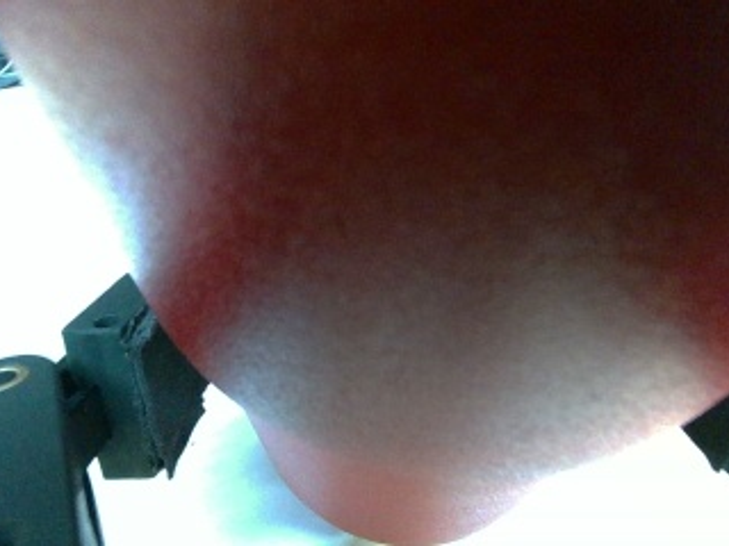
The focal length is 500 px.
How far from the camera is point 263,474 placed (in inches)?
5.75

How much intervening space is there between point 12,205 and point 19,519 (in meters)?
0.226

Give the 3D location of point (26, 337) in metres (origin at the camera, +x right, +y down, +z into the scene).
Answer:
(-0.119, 0.023, 0.178)

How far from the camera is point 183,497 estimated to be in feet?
0.459

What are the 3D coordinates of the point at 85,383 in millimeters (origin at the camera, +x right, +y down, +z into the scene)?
(-40, 16, 73)

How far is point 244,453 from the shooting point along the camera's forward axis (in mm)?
150

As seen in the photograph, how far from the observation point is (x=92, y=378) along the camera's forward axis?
0.238 feet

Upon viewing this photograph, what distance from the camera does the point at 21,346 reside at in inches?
6.91

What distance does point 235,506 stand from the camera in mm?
138

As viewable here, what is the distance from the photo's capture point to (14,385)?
0.067 m

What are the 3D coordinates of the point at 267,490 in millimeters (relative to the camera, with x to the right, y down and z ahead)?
(-28, 63, 143)

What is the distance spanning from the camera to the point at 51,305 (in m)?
0.190

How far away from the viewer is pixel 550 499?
0.154 m

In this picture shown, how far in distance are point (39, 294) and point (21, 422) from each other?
157 mm
